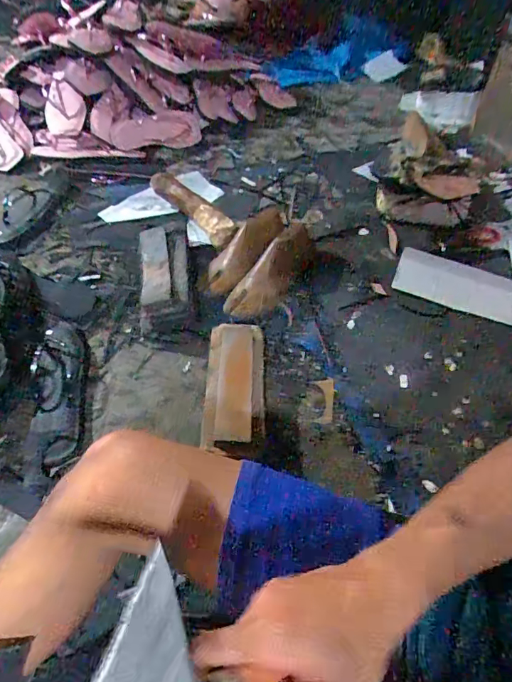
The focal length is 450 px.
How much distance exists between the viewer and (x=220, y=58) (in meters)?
1.10

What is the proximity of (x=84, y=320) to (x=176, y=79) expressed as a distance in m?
0.61

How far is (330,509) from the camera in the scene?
42.1cm

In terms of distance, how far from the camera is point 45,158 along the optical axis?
3.290ft

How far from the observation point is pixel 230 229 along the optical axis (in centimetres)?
89.2

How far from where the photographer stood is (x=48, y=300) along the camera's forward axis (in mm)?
788

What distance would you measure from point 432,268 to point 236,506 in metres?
0.66

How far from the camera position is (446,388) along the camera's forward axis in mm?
704

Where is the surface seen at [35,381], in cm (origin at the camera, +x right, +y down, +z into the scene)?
(-34.0, 6.3, 68.9)

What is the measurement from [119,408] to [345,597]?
1.611 ft

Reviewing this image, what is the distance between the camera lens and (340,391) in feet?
2.39

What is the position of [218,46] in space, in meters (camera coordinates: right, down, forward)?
(-0.084, -0.664, 1.009)

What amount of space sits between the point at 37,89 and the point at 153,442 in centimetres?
103.3

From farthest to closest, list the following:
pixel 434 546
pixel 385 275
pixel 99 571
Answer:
1. pixel 385 275
2. pixel 99 571
3. pixel 434 546

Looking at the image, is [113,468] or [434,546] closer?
[434,546]

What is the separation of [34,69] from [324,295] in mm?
867

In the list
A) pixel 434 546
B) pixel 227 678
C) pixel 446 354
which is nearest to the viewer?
pixel 227 678

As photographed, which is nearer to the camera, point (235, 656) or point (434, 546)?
point (235, 656)

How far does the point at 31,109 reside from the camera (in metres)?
1.06

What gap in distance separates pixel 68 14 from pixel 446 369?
1230mm

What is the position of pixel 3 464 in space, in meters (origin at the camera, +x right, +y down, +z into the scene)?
(-0.345, 0.169, 0.613)

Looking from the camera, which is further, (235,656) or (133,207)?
(133,207)

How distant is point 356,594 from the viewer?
0.934 ft
